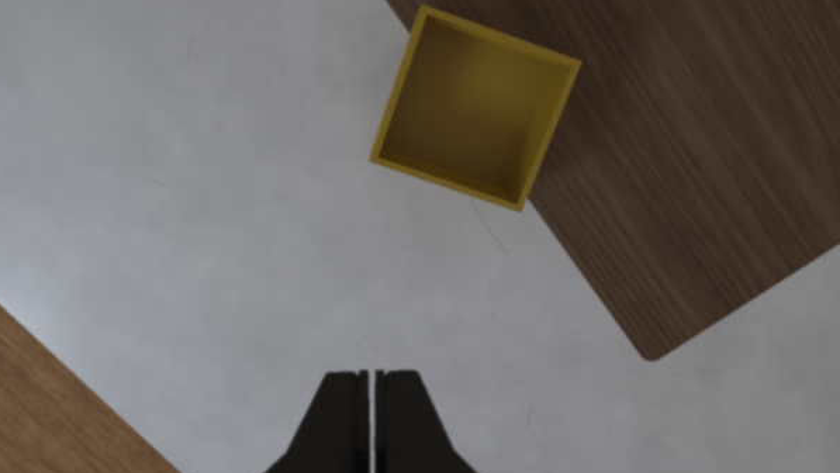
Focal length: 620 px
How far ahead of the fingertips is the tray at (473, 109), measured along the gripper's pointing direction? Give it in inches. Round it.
About 12 in, forward only.

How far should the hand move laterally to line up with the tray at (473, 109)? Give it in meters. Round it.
From here, 0.06 m to the right.

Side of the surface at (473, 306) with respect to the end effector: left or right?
Easy: right.

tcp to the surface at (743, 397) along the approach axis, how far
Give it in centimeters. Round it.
29 cm from the fingertips.

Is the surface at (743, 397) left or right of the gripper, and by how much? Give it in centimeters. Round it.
Maybe 26 cm to the right.

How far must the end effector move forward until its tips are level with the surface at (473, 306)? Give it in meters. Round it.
Around 0.30 m to go.

